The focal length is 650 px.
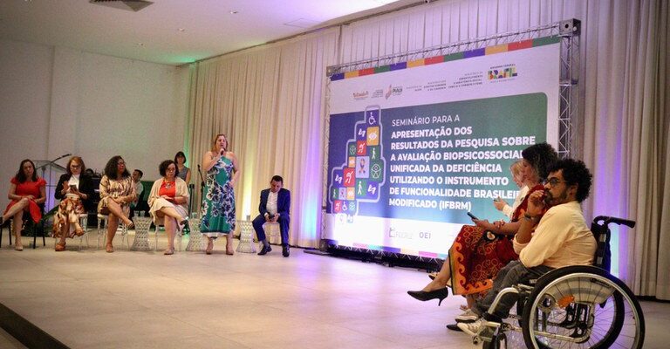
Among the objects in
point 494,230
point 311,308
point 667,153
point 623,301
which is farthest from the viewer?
point 667,153

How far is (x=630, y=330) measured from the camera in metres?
4.19

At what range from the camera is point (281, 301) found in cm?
478

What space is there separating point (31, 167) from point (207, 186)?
6.76ft

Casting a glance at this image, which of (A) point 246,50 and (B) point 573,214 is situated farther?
(A) point 246,50

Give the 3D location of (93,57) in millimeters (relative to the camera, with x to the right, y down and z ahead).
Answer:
(-4596, -2236, 12352)

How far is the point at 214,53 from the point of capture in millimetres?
11852

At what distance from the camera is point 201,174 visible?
12203 mm

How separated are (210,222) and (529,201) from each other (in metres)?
5.19

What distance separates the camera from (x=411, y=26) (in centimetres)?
814

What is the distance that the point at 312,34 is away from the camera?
9766 millimetres

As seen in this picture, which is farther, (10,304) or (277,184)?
(277,184)

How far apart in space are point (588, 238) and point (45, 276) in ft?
14.6

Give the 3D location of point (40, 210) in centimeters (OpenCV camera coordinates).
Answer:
(-352, 43, 774)

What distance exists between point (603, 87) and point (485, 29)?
164cm

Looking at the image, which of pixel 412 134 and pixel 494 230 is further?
pixel 412 134

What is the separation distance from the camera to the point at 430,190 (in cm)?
729

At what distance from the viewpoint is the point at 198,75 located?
41.5 ft

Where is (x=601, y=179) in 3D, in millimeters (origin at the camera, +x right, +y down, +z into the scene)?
(2476, 45, 6023)

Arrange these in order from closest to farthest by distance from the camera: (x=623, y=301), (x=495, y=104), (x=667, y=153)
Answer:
(x=623, y=301) → (x=667, y=153) → (x=495, y=104)

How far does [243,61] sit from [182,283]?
6.58 m

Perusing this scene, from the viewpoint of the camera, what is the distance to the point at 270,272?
6.45 meters

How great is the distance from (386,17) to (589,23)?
2.96m
